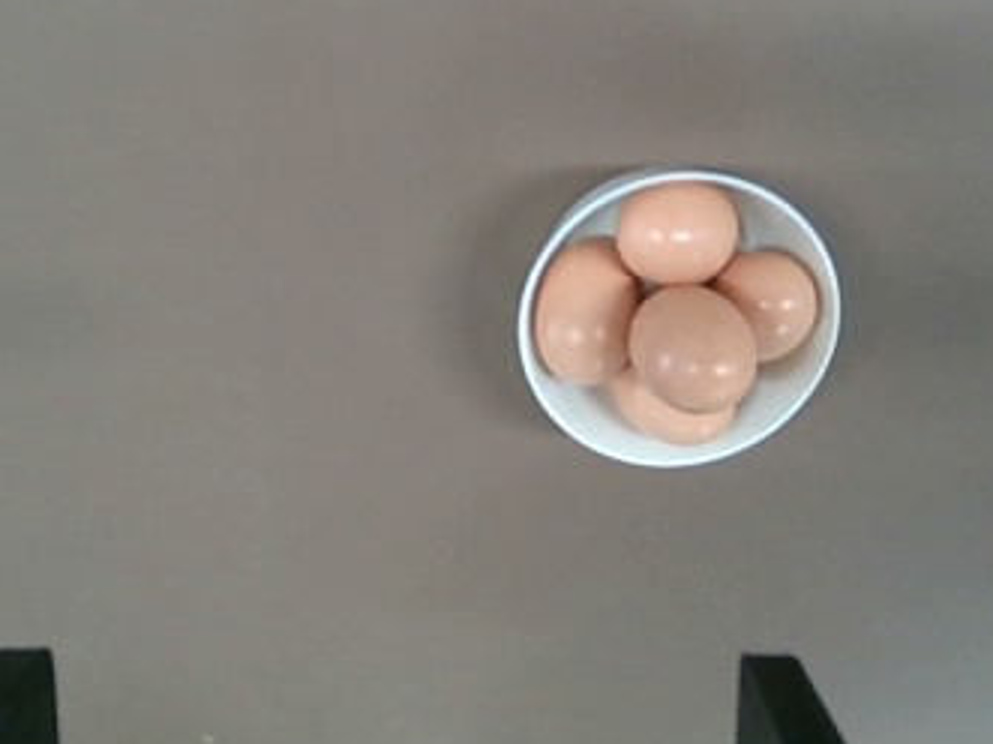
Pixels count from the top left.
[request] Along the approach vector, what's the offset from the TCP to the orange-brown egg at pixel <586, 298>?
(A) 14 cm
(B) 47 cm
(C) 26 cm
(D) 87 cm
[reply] C
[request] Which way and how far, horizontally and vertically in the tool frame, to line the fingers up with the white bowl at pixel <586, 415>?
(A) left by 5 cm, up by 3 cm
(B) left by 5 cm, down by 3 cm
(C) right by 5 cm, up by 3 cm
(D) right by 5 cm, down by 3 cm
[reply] D
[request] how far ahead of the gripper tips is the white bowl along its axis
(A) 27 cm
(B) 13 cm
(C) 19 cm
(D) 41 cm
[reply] A
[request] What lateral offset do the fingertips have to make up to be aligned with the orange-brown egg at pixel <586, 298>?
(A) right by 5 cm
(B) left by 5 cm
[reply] A
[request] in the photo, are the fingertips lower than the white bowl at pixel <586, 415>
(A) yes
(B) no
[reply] A
